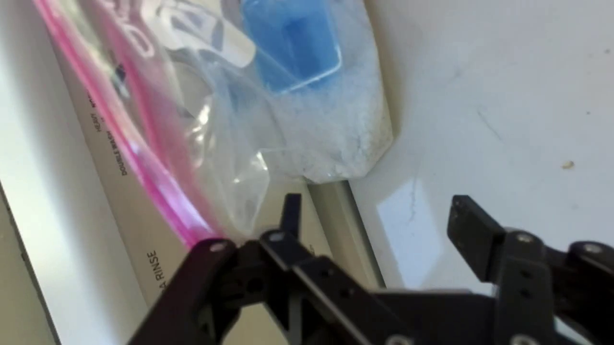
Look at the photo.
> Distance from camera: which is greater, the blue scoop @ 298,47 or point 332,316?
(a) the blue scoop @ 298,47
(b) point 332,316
a
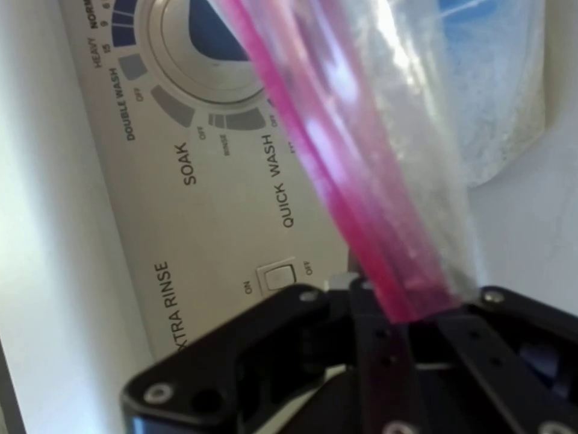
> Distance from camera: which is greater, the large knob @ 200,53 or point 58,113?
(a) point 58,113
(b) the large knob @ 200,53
b
